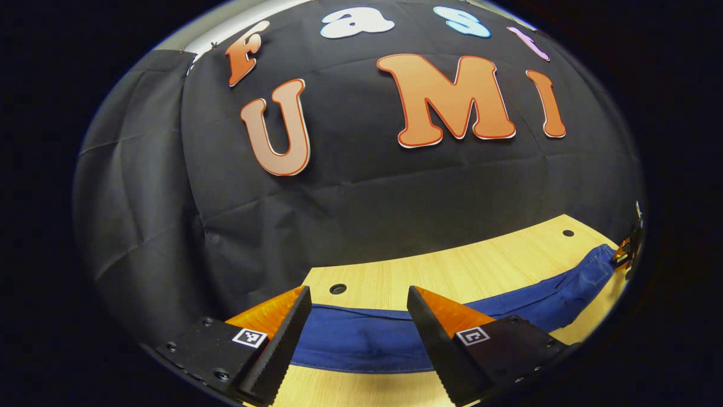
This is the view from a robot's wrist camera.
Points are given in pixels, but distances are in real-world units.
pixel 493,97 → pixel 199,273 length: 121.0 cm
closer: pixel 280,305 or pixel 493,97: pixel 280,305
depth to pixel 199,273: 49.4 cm
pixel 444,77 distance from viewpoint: 37.9 cm
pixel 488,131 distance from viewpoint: 43.4 cm
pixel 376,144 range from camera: 50.6 cm
